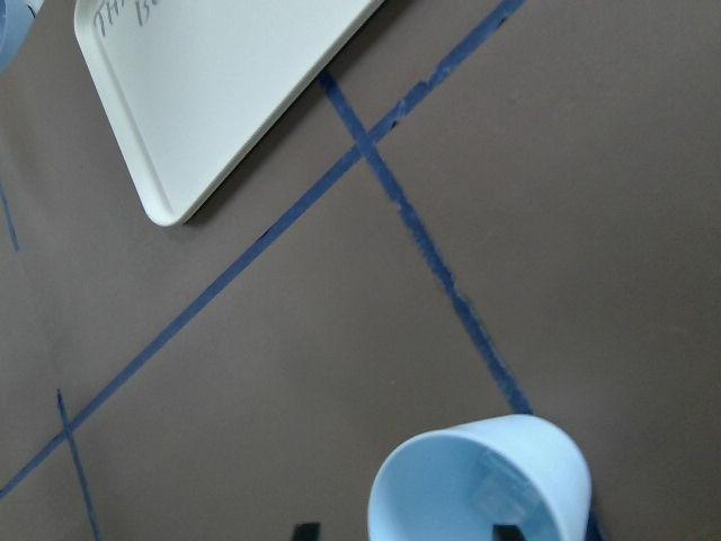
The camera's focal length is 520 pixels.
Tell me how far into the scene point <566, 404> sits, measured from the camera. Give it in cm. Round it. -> 24
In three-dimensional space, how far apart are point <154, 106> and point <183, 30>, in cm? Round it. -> 6
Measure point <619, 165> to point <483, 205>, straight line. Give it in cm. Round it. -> 6
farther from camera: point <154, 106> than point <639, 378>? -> yes
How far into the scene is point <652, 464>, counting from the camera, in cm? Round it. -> 22
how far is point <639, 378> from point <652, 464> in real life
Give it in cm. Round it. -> 4
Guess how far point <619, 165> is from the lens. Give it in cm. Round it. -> 23
